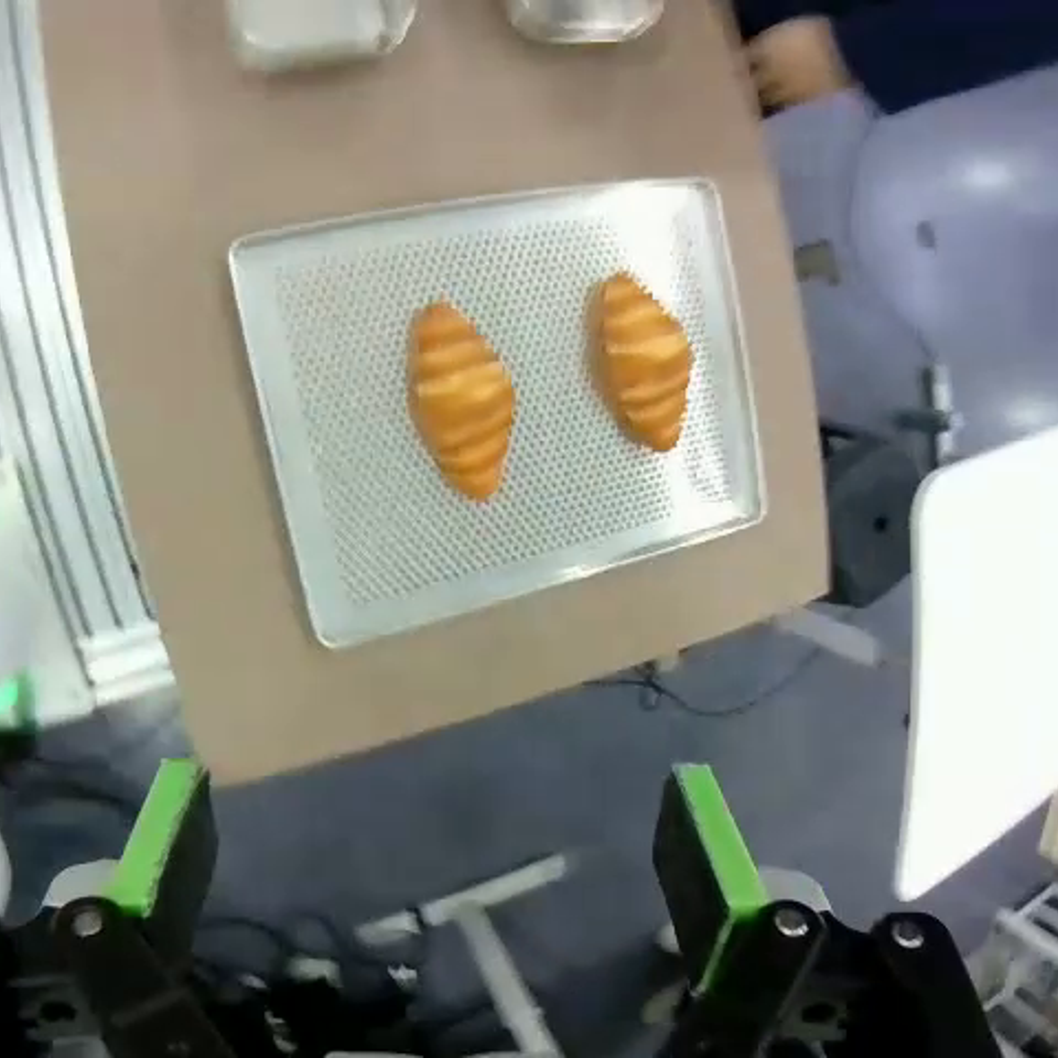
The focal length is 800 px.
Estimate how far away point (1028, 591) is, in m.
0.841
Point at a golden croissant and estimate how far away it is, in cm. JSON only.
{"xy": [457, 384], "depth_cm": 54.3}
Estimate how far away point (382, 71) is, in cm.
53.3
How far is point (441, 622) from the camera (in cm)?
62.0
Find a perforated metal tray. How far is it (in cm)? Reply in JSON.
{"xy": [393, 552], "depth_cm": 59.7}
